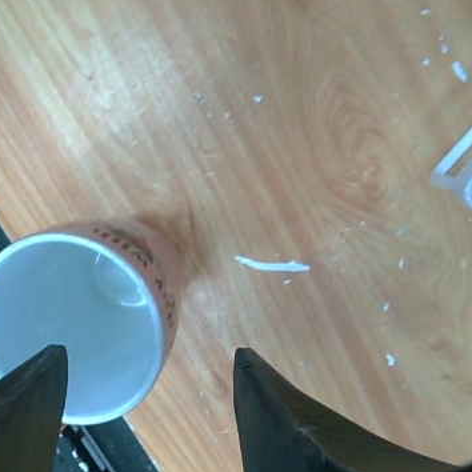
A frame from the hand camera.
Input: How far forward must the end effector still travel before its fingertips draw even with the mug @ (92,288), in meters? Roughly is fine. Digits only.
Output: 0.07
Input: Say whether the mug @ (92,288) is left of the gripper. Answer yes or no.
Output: Yes.
